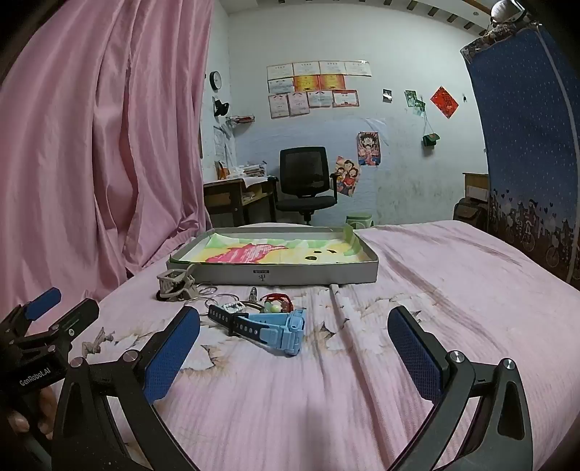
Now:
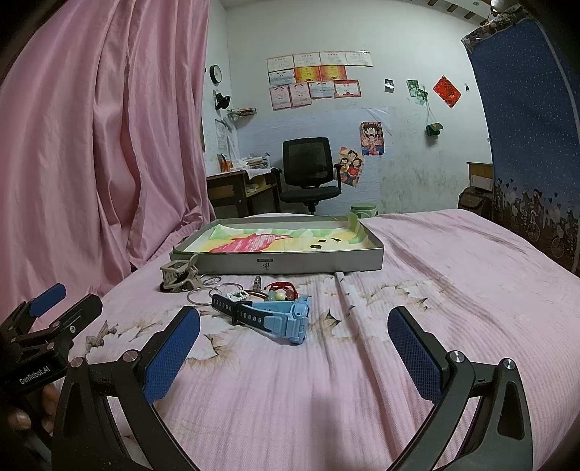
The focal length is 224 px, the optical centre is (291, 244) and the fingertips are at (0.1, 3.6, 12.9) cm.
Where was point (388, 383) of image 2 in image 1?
[381, 394]
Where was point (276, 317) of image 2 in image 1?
[272, 330]
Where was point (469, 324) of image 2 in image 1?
[461, 337]
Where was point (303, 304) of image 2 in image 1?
[298, 317]
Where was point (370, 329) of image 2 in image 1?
[364, 342]
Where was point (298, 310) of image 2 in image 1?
[294, 323]
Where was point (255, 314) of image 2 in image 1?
[251, 326]
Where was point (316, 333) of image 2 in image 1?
[310, 345]
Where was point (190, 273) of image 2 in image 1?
[186, 282]
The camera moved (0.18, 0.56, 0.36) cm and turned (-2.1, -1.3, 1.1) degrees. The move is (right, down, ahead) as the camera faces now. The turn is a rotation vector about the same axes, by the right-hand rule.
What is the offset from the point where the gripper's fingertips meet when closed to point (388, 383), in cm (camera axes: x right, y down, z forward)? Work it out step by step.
Match in image 1: (381, 394)
Lens distortion: too large to triangulate
Depth: about 12.3 cm
Right of the camera: about 6.8 cm
Down from the camera: about 9.7 cm
From the fingertips = (right, down, depth) - fingertips = (6.8, 9.7, 12.3) - (0.1, 3.6, 12.9) = (6.7, 6.1, -0.6) cm
Would the fingertips close on that exact spot? no
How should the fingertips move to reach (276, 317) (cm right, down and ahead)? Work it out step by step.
Match in image 1: (272, 330)
Lens distortion: small
Corrected for the turn = (272, 330) rotated by (2.1, 1.3, -1.1) degrees = (279, 321)
Parallax in y = 321 - 317 = 4 px, too small to triangulate
Depth: about 18.9 cm
Right of the camera: about -1.4 cm
Down from the camera: about 6.5 cm
From the fingertips = (right, down, depth) - fingertips = (-1.4, 6.5, 18.9) - (0.1, 3.6, 12.9) = (-1.5, 2.9, 6.0) cm
Would the fingertips close on that exact spot? no
